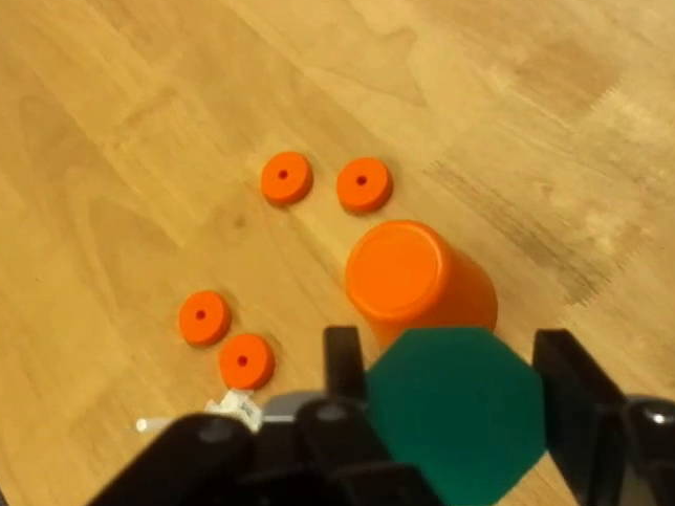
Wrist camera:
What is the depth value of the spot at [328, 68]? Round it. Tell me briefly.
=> Roughly 56 cm.
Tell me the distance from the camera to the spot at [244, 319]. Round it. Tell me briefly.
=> 52 cm from the camera.
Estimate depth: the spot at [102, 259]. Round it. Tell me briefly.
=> About 58 cm from the camera.
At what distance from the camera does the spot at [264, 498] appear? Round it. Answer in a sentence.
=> That's 11 cm.
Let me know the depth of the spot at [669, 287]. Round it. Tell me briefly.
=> Around 43 cm.
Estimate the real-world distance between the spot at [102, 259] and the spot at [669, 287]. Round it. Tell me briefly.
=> ~39 cm
